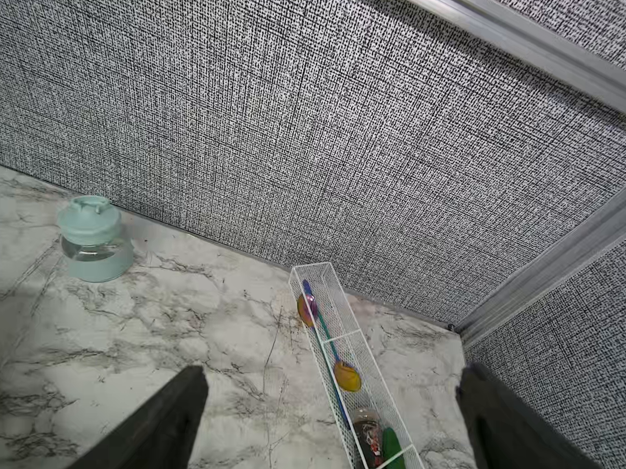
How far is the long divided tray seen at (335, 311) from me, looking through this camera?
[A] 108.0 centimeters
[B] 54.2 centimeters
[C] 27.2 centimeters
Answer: [B] 54.2 centimeters
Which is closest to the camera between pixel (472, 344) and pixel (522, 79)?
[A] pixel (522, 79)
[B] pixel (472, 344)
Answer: [A] pixel (522, 79)
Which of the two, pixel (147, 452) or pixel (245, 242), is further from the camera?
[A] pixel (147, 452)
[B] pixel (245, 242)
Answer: [B] pixel (245, 242)
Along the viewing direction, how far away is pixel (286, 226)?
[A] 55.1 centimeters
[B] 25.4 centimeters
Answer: [A] 55.1 centimeters
